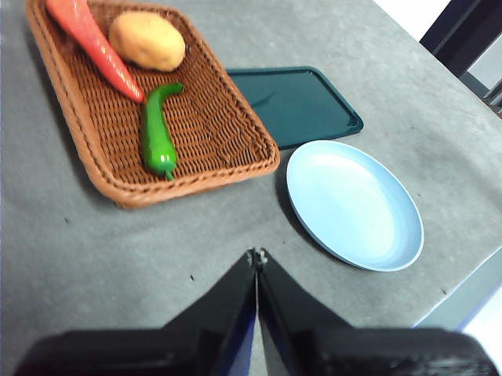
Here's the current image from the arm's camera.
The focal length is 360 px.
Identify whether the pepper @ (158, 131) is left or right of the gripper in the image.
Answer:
Left.
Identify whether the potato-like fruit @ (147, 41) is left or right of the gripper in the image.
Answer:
Left.
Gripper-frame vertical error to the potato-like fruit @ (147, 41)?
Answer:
8.7 cm up.
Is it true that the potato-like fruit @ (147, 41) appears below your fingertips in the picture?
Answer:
No.
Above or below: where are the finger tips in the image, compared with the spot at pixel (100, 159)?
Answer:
Below.
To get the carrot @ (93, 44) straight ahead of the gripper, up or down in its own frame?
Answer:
Up.
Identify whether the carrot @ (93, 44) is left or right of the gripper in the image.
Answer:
Left.
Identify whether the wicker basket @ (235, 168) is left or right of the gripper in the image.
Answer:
Left.
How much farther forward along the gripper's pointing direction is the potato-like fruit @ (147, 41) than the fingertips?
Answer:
34.3 cm.
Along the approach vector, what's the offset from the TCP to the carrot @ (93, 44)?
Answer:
30.7 cm.
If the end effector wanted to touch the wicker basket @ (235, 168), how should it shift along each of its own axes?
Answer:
2.1 cm left, 3.3 cm down and 22.1 cm forward.
